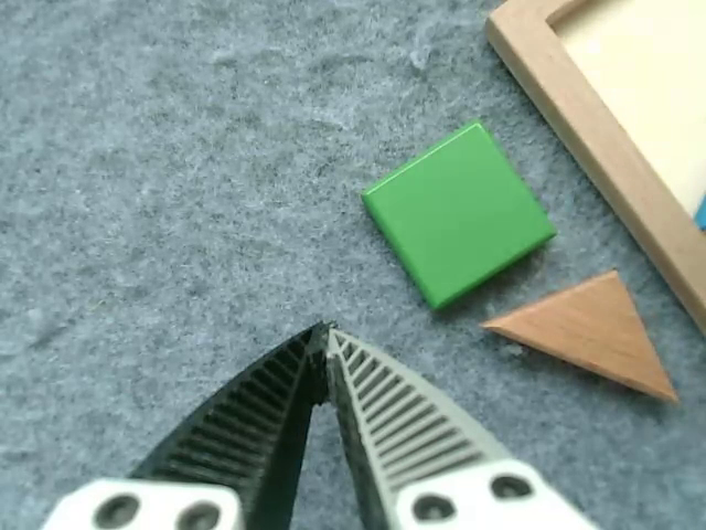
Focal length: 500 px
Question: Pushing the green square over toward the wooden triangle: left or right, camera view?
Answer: right

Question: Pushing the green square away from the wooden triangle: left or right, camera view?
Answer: left

